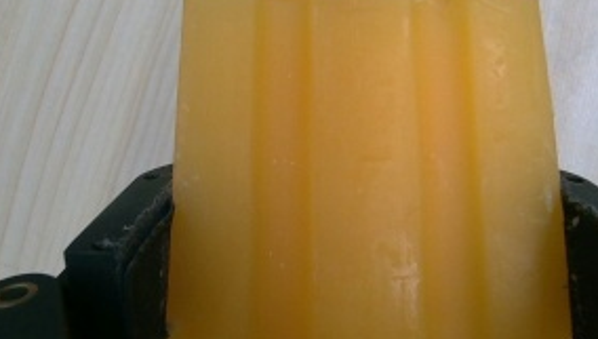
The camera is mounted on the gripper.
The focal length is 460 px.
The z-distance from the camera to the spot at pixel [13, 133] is 23 centimetres.
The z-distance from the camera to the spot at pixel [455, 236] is 8 centimetres.
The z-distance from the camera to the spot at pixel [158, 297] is 8 centimetres.
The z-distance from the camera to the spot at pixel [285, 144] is 8 centimetres.
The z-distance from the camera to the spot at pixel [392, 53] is 8 centimetres.
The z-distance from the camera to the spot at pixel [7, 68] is 24 centimetres.
